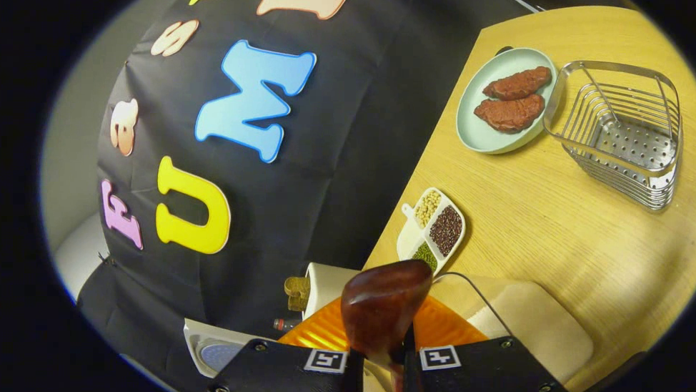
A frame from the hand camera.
Q: I want to know how far the dark wooden spoon at x=384, y=305 is from the camera. No need to be exact.
A: 65 millimetres
Q: What's the camera's distance to pixel x=506, y=237? No need to be exact.
A: 217 millimetres
Q: How far is pixel x=266, y=157 away from the dark wooden spoon at x=384, y=305? No need to be exact.
A: 598 millimetres
Q: How far into the scene is pixel x=266, y=157, counting from the camera? No need to be exact.
A: 593 millimetres
